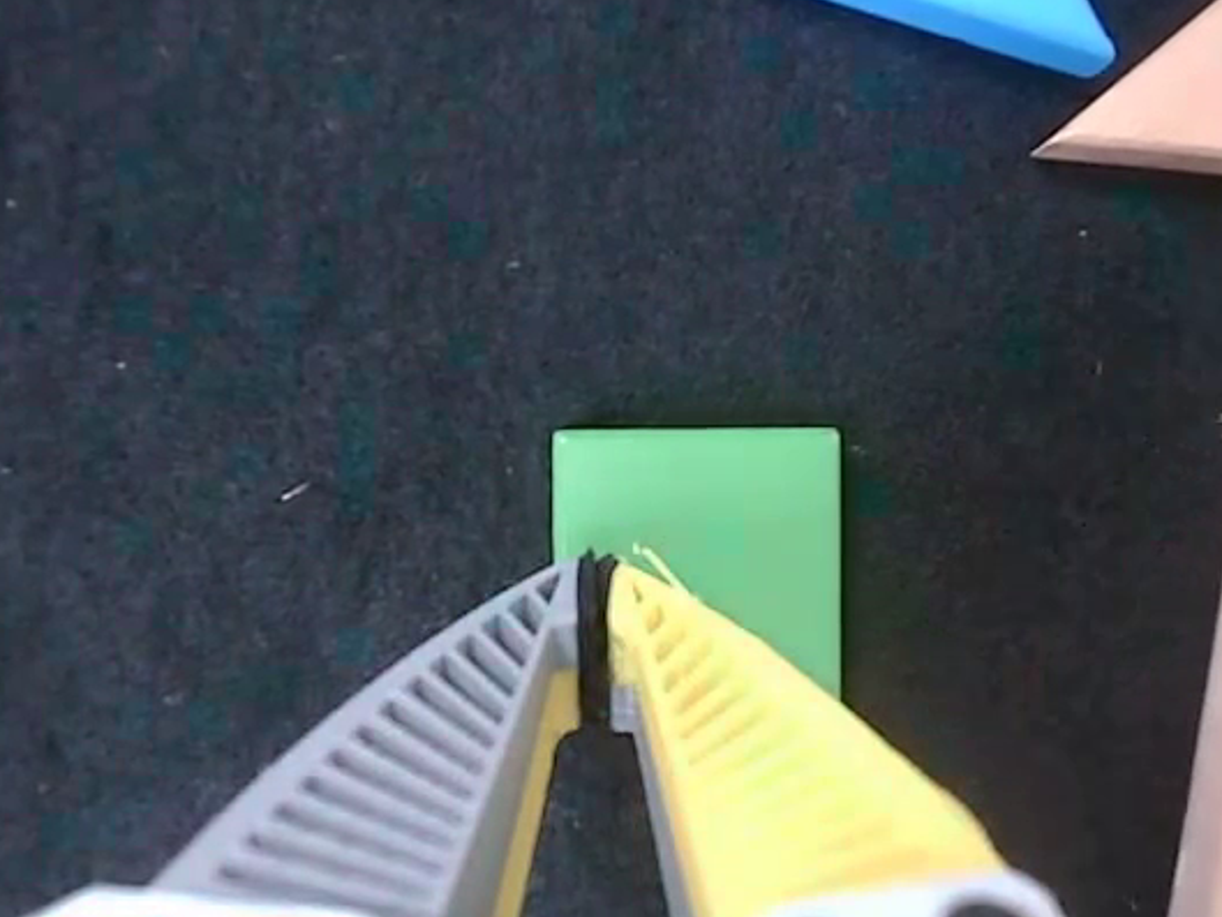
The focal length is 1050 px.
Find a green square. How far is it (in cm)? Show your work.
Pixel: (696, 527)
Endpoints: (555, 561), (842, 561)
Size in the image = 842 - 555 = 287 px
True size: about 3.5 cm
Distance from the camera = focal length * true size / size in the image = 1050 * 3.5 / 287 = 12.8 cm
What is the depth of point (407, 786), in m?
0.089
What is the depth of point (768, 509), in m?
0.127
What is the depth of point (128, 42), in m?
0.131
